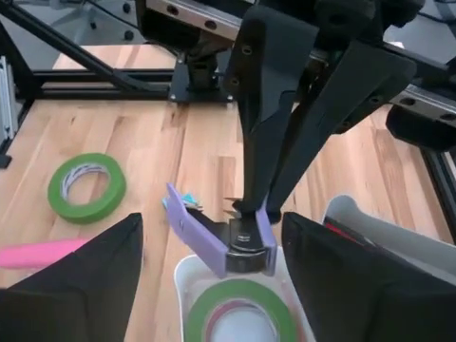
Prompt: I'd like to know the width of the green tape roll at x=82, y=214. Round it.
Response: A grasp on the green tape roll at x=82, y=214 requires a jaw opening of about 0.12 m.

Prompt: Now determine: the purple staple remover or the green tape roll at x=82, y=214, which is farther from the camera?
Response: Of the purple staple remover and the green tape roll at x=82, y=214, the more distant from the viewpoint is the green tape roll.

